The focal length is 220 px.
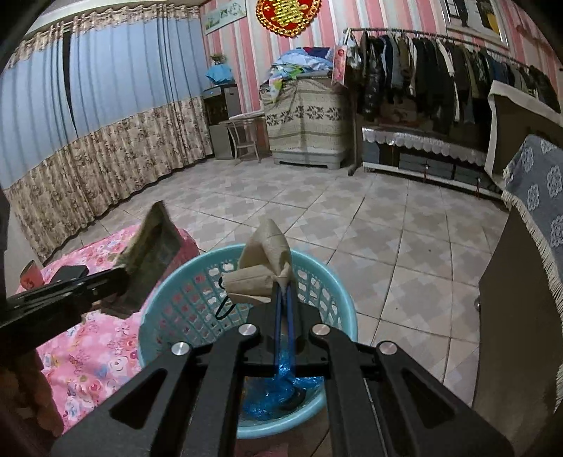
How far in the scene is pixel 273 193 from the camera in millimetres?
1620

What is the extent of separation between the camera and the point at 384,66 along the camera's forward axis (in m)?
1.126

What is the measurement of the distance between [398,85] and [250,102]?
191.9 centimetres

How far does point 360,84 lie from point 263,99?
3.128 ft

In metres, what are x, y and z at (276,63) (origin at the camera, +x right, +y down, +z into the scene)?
(-0.062, -1.614, 1.634)

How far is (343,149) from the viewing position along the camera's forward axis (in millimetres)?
1861

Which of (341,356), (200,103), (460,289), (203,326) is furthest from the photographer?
(200,103)

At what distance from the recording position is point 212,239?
3.999 ft

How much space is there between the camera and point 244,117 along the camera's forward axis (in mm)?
2026

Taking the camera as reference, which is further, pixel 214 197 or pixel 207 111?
pixel 207 111

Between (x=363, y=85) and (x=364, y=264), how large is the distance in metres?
1.628

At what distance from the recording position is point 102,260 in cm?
35.5

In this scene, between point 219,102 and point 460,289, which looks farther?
point 219,102

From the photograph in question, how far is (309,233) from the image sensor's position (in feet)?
3.798

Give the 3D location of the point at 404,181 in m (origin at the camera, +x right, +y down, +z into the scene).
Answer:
(1.017, -0.408, 1.574)

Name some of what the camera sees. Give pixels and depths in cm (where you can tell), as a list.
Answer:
- beige face mask [262, 271]: 13.7 cm
- wrapper [151, 253]

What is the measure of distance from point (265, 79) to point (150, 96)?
56.70 inches

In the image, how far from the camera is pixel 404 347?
56.2 centimetres
